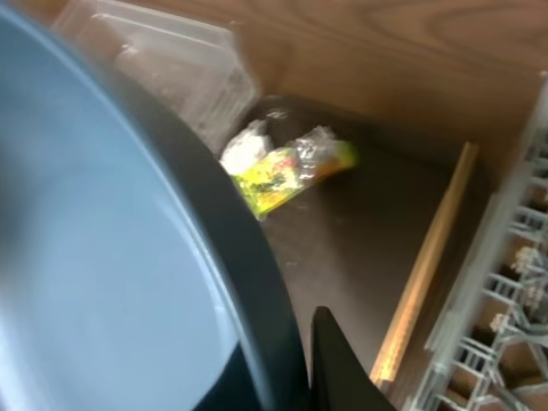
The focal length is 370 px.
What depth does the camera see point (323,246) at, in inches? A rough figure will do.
Its depth is about 16 inches.
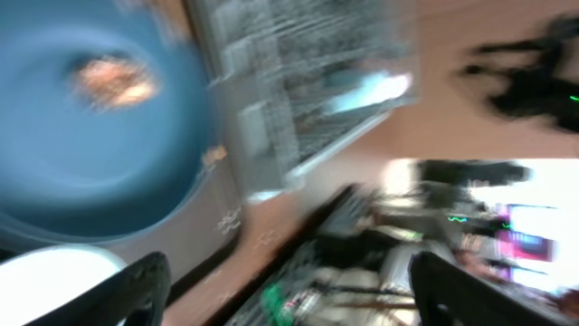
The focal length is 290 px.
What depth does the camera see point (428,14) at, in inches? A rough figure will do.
Its depth is about 30 inches.
